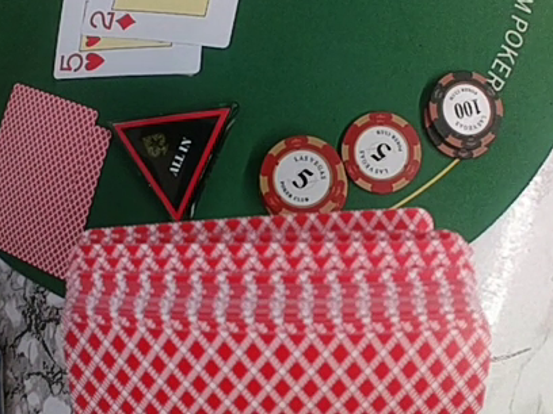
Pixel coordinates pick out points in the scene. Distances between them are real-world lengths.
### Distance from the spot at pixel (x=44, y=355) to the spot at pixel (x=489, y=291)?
25.8 centimetres

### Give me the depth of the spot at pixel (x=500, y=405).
22.4 centimetres

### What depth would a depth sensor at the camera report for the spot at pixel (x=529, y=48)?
21.3 centimetres

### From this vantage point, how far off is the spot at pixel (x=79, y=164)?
23.3 centimetres

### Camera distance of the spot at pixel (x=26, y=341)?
24.4 centimetres

